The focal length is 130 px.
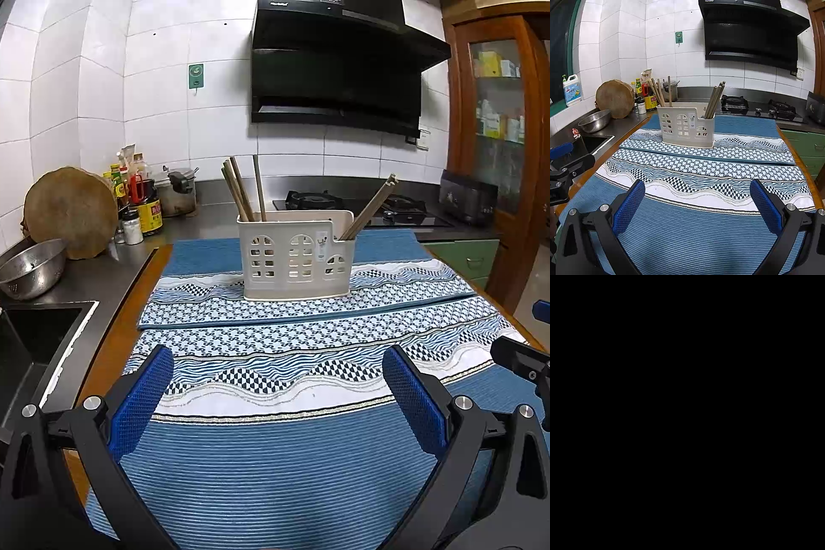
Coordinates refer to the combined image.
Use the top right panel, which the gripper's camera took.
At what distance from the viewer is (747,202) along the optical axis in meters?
0.245

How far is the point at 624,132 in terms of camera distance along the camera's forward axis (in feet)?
2.227

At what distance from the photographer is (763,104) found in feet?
3.427

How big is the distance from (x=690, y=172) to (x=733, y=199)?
13.9 centimetres

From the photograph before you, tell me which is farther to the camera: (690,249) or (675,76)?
(675,76)

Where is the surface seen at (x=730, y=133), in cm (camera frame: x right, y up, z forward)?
(18.0, 1.8, 52.2)

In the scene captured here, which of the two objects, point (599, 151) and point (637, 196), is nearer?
point (637, 196)

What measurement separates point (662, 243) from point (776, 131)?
613 millimetres

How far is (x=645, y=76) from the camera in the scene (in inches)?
35.10

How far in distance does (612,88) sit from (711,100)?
2.638 ft

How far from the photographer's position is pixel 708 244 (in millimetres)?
175

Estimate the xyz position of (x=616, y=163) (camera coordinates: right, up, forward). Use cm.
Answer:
(-24.9, -8.8, 40.5)

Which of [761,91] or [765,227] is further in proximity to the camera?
[761,91]

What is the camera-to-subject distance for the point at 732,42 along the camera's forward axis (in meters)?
0.855

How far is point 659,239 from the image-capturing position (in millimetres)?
191

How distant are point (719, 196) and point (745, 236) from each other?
116mm

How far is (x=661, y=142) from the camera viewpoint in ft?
1.647
